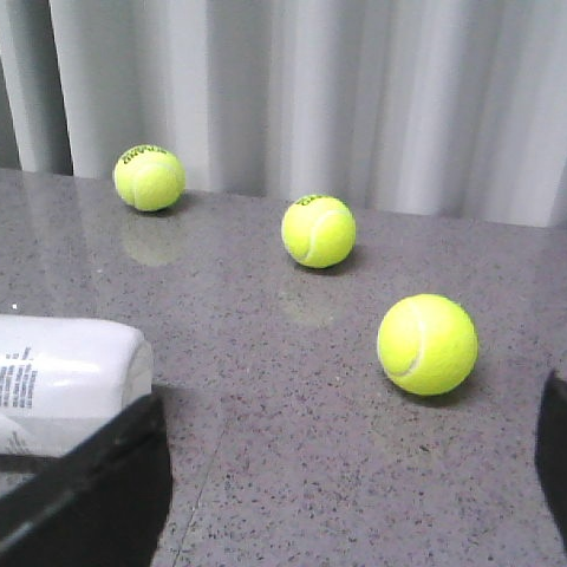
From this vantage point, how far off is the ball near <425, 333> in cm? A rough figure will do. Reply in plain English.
Somewhere near 37 centimetres.

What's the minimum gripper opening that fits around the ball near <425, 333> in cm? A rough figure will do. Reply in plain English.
7 centimetres, roughly.

